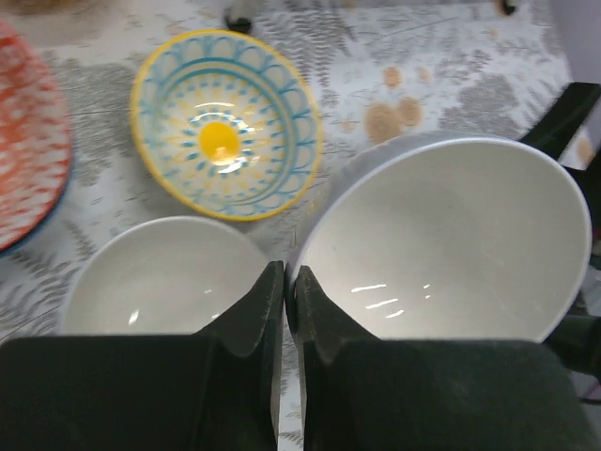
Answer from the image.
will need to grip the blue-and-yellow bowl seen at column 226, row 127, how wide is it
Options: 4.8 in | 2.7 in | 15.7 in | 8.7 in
4.8 in

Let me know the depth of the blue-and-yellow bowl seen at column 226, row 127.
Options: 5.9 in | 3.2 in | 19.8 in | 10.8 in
10.8 in

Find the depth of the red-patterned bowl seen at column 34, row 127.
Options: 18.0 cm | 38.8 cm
18.0 cm

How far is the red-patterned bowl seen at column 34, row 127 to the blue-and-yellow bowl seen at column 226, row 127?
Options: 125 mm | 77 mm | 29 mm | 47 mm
125 mm

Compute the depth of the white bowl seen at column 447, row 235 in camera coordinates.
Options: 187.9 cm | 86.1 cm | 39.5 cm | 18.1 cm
18.1 cm

